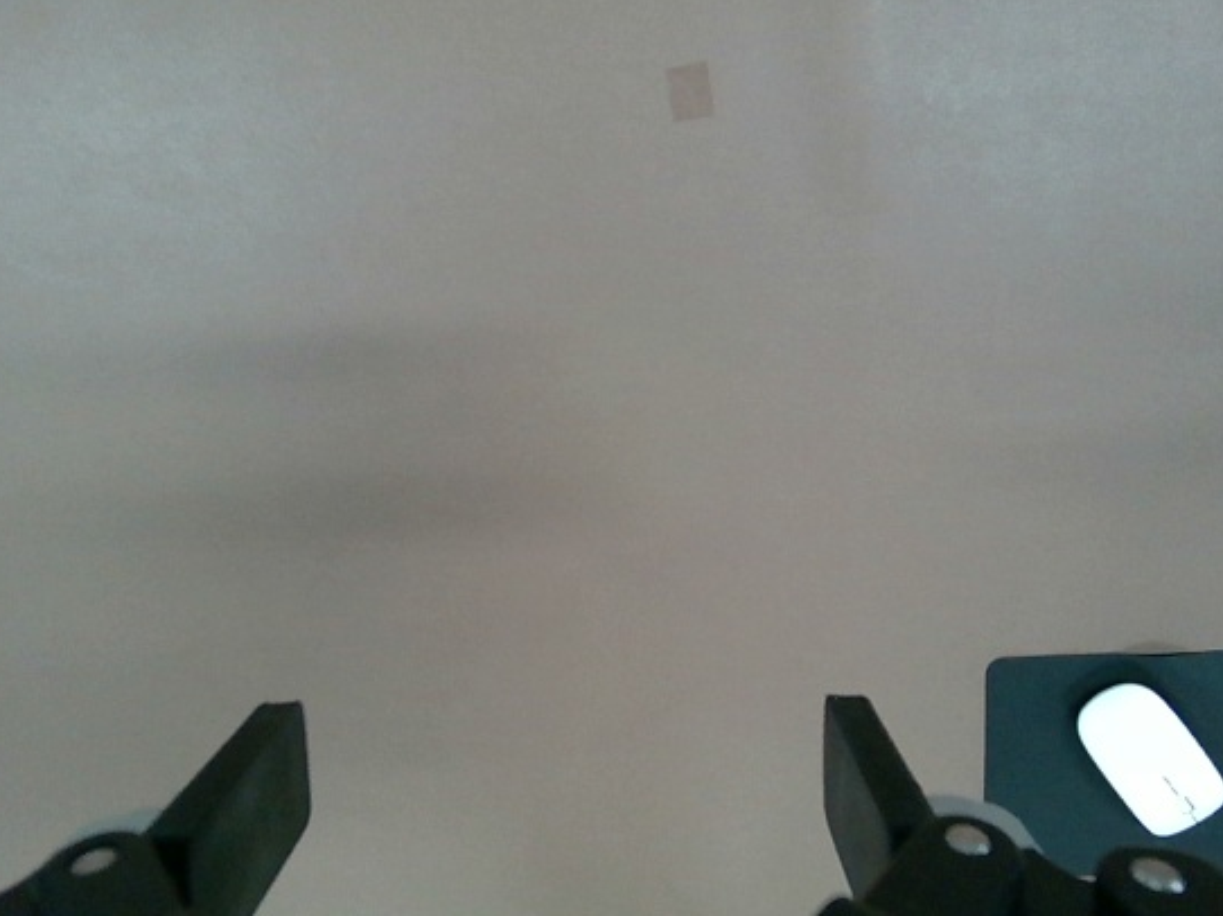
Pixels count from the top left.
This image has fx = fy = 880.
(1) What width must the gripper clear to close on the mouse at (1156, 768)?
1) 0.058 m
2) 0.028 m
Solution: 1
